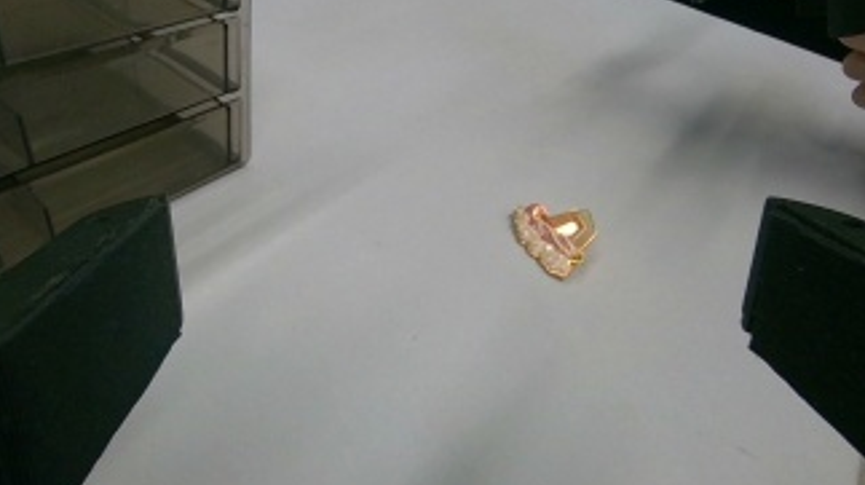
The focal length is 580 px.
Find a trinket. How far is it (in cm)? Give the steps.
Position in the image: (558, 239)
Endpoints: (514, 237), (586, 247)
Span in pixels = √((586 − 514)² + (247 − 237)²) = 73 px
Actual span ≈ 2.9 cm
Distance = focal length × actual span / span in pixels = 580 × 2.9 / 73 = 23.0 cm
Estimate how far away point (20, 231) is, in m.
0.18
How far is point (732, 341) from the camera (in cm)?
22.3
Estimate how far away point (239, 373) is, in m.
0.18
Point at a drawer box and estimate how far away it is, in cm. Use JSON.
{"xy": [6, 57], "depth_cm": 15.3}
